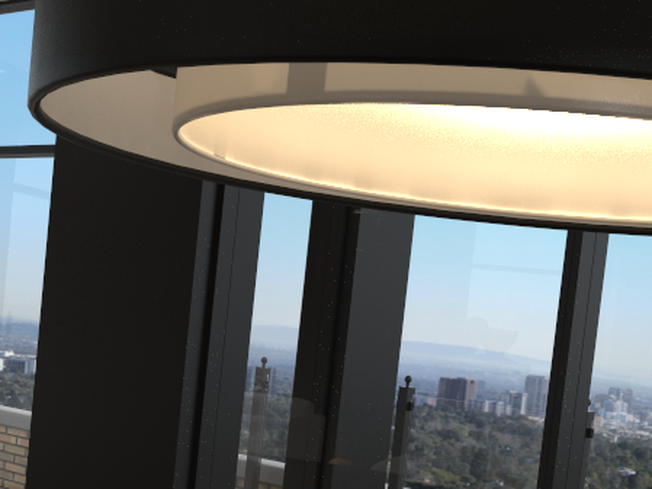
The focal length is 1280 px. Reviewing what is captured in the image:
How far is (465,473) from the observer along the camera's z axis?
2.93 metres

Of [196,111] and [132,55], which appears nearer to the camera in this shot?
[132,55]

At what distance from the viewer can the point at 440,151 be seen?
66cm

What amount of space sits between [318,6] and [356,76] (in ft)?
0.25

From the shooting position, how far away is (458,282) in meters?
3.01

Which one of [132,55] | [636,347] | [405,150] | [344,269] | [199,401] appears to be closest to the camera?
[132,55]

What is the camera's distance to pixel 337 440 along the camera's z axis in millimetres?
3191

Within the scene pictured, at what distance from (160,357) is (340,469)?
0.63 metres

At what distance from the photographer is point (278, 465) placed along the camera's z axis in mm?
3313

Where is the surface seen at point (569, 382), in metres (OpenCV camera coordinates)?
(0.52, 0.30, 2.75)

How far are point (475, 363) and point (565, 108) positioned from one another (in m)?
2.48

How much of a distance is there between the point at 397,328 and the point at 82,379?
1.07 meters

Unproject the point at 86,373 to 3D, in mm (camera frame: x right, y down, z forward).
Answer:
(-693, 372, 3683)

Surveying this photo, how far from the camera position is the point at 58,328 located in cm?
379

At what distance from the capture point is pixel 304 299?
3.32 metres

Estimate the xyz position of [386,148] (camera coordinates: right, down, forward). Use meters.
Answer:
(0.03, -0.05, 0.67)

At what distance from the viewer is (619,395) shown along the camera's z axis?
2.70 meters

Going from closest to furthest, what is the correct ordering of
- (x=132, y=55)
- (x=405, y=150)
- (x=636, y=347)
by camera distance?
1. (x=132, y=55)
2. (x=405, y=150)
3. (x=636, y=347)

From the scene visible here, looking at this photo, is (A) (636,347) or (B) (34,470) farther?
(B) (34,470)

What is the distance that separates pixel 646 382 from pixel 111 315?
161 centimetres

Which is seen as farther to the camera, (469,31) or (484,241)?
(484,241)

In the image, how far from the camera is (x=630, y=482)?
2.66 m

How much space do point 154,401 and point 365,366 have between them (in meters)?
0.66
